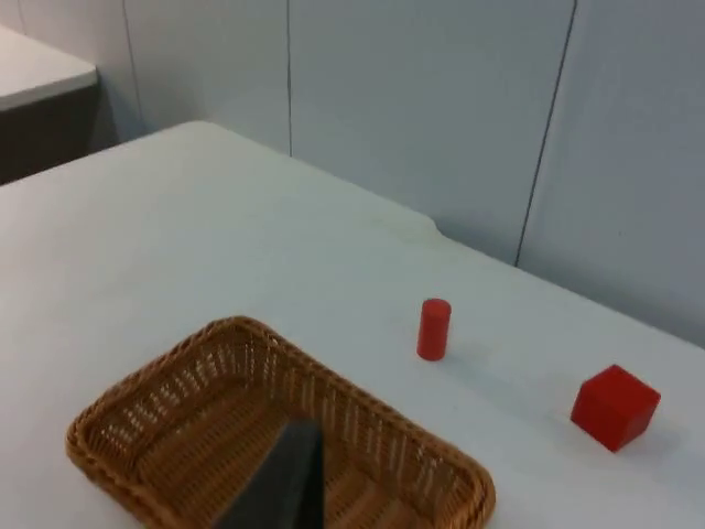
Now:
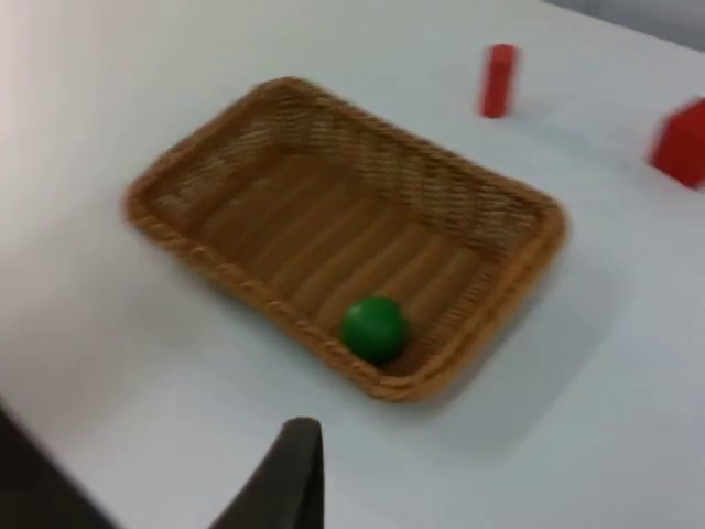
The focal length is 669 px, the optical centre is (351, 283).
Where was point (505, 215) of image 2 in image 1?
[436, 474]
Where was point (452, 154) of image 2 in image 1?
[388, 409]
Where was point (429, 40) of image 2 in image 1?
[376, 278]
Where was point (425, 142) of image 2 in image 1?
[364, 394]
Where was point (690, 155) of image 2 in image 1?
[605, 421]
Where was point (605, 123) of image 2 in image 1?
[530, 376]
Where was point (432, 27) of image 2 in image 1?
[379, 266]
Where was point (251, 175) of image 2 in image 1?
[197, 406]
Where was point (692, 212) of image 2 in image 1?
[609, 475]
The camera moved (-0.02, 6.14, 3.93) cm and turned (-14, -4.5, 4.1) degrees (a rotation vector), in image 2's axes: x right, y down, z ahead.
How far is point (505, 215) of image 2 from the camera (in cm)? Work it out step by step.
In image 1: (436, 474)
Lens distortion: small
Corrected for the turn = (436, 474) rotated by (14, 4.5, -4.1) degrees = (493, 299)
Parallax in y = 299 - 215 = 84 px
Pixels from centre = 299 - 283 = 16 px
Depth = (focal length * move down - pixels from centre * move ahead) / parallax = (669 * 6.14 - 16 * 3.93) / 84 = (4107.66 - 62.88) / 84 = 4044.78 / 84 = 48.2 cm
